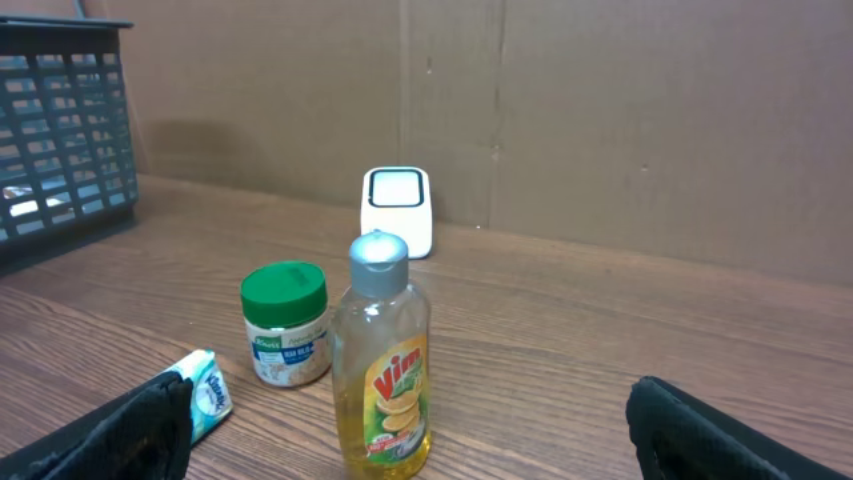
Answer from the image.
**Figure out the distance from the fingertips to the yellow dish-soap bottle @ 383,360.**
14.1 centimeters

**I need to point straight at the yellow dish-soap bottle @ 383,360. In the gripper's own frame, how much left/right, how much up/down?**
2.2 centimeters to the left, 8.5 centimeters down

